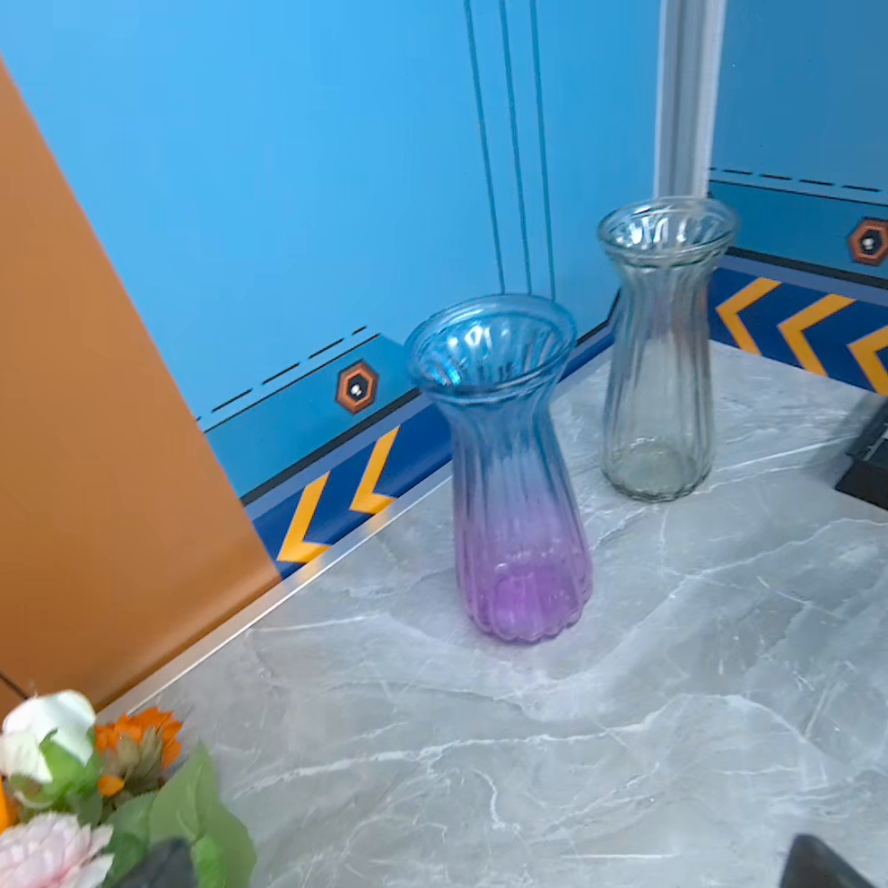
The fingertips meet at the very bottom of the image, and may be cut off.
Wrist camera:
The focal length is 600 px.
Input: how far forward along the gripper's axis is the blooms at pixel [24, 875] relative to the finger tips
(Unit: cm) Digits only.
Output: 12.4
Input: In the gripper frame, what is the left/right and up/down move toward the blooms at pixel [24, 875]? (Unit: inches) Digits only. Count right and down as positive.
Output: [-8.4, 6.9]
